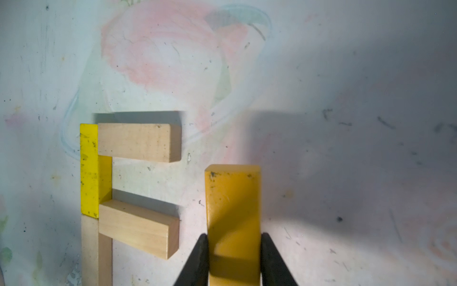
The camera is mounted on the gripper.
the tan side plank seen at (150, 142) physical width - 2.9 centimeters
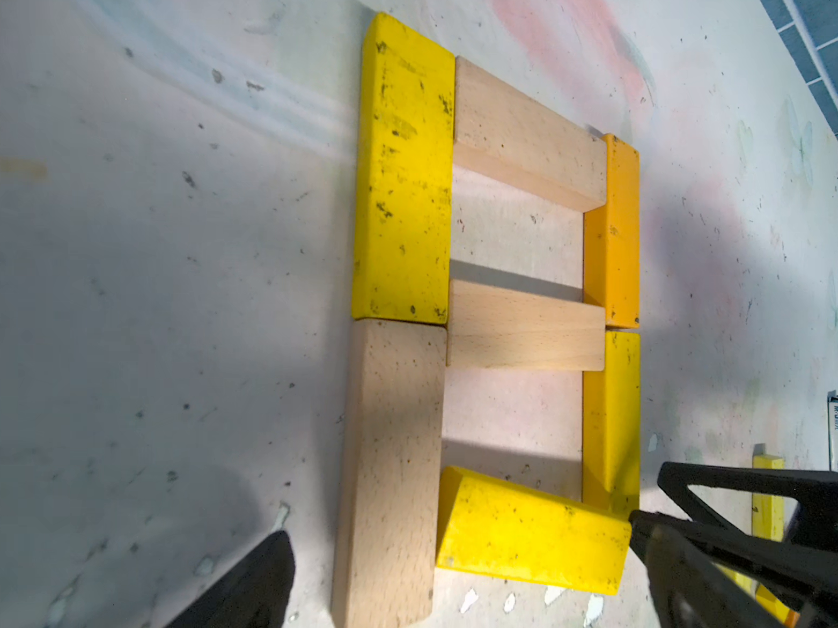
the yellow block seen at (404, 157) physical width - 3.1 centimeters
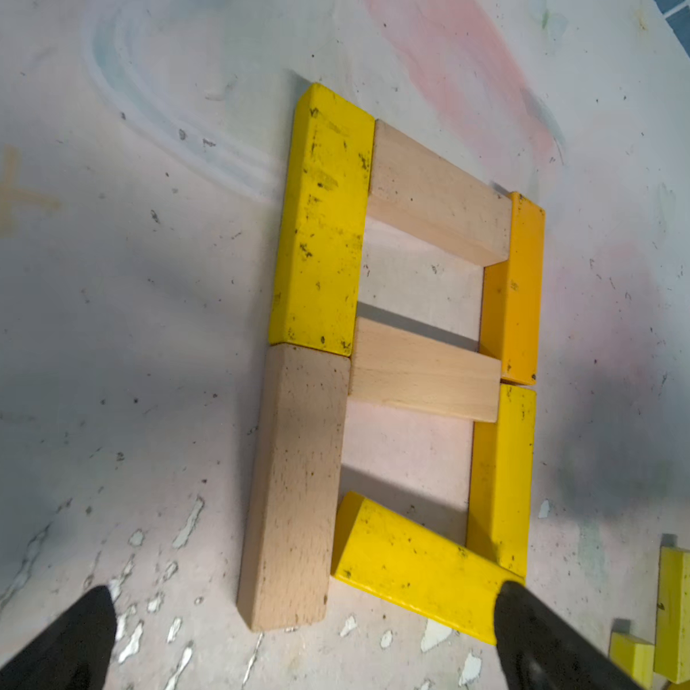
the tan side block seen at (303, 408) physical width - 3.1 centimeters
